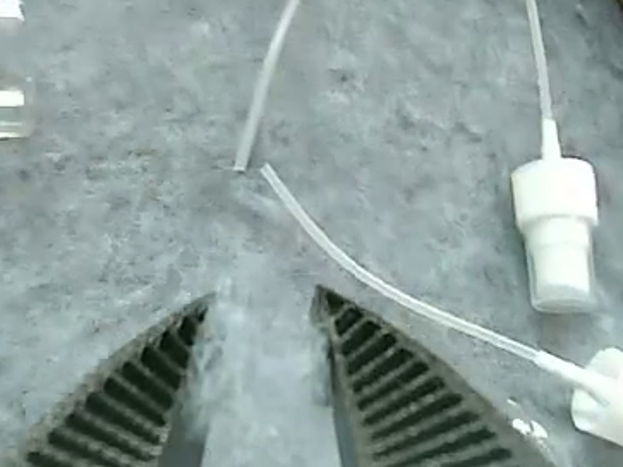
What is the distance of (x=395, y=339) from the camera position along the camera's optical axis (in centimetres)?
11.5

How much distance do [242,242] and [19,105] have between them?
74 mm

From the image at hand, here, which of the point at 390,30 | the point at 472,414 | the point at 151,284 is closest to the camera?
the point at 472,414

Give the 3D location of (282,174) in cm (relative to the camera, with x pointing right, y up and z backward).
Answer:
(-0.8, 1.7, -22.4)

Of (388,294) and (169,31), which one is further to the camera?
(169,31)

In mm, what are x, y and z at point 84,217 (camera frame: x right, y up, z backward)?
(-60, 4, -204)

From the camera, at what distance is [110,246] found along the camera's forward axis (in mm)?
202

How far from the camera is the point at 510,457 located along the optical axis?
9.0 centimetres

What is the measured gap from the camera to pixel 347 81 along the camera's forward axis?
244 millimetres

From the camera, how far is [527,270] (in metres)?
0.229

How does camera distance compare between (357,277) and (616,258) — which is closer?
(357,277)

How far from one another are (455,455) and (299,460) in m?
0.106

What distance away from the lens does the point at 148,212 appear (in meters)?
0.209

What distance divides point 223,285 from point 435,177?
0.245 ft

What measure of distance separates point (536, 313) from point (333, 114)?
8.3 cm

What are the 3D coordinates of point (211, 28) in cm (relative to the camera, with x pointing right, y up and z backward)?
(-3.1, 6.5, -24.1)

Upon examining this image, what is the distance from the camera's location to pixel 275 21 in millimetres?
248

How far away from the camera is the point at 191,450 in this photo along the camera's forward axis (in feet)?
0.360

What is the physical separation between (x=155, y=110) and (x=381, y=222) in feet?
0.242

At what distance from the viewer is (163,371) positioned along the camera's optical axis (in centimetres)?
11.4

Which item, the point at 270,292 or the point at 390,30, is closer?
the point at 270,292

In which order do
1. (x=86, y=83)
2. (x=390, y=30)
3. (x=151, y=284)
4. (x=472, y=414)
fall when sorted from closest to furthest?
1. (x=472, y=414)
2. (x=151, y=284)
3. (x=86, y=83)
4. (x=390, y=30)
